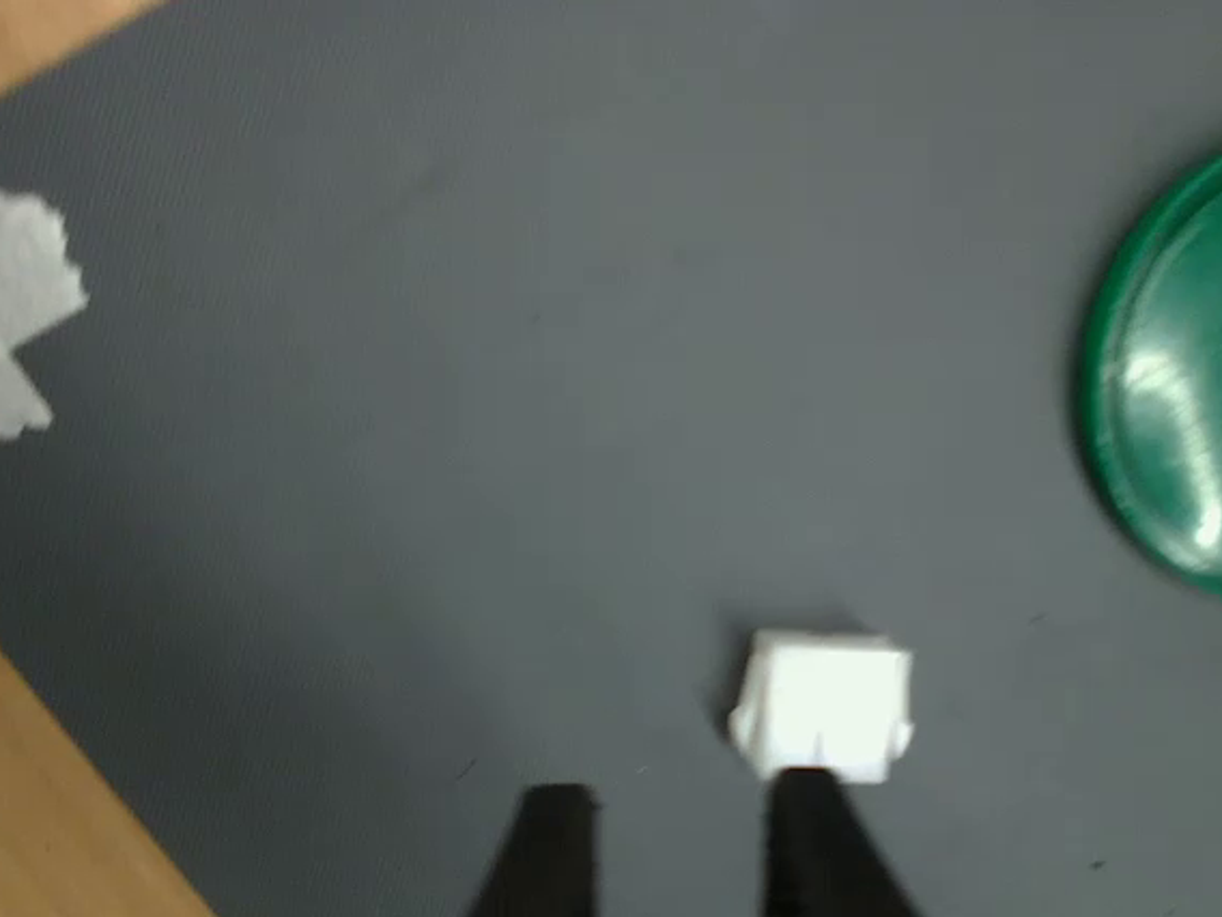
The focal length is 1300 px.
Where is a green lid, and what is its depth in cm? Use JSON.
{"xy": [1192, 371], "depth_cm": 24.1}
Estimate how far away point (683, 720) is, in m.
0.23
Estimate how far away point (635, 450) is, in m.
0.22
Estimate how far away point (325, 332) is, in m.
0.21
